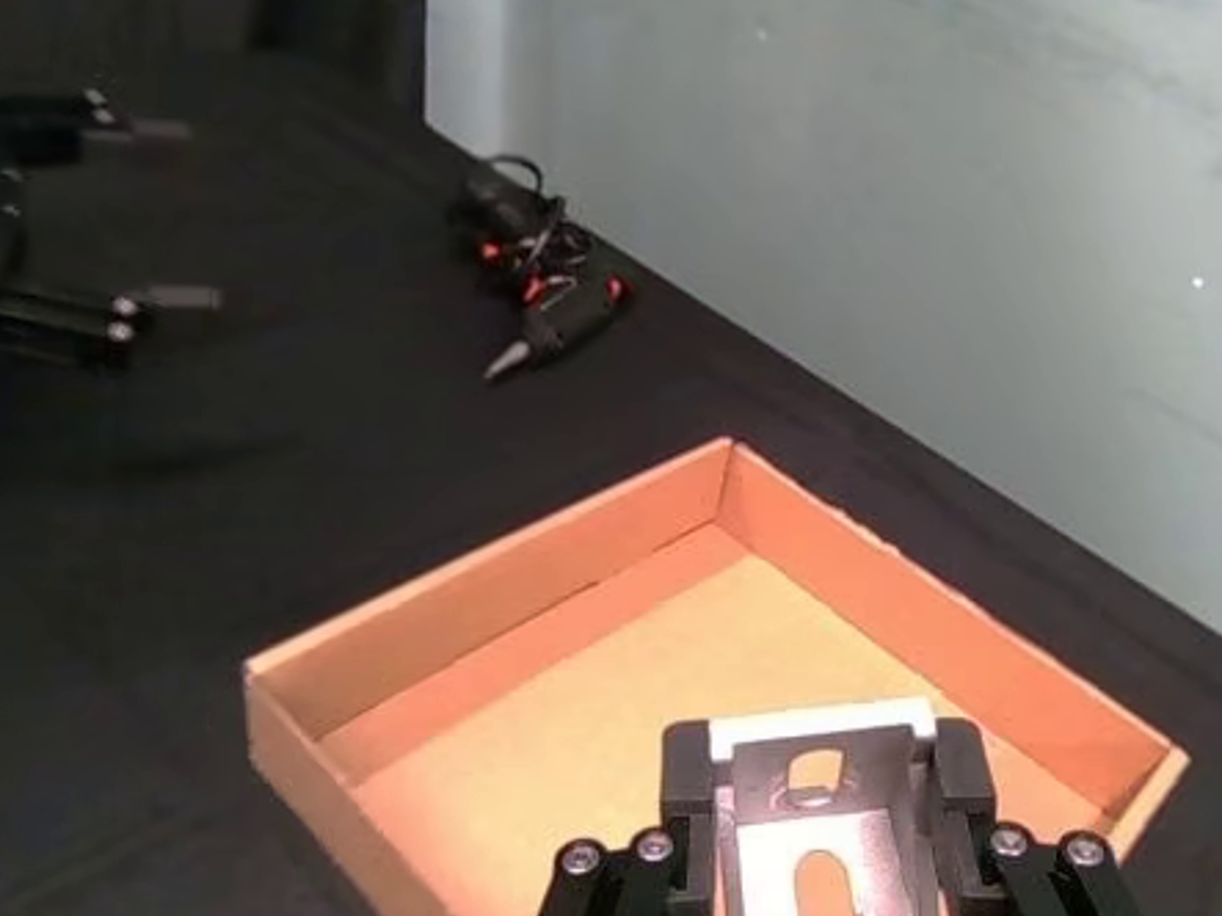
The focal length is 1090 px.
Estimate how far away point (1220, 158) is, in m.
0.67
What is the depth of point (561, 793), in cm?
32.8
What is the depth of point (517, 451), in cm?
46.6
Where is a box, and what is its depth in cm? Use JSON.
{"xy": [462, 727], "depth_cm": 34.0}
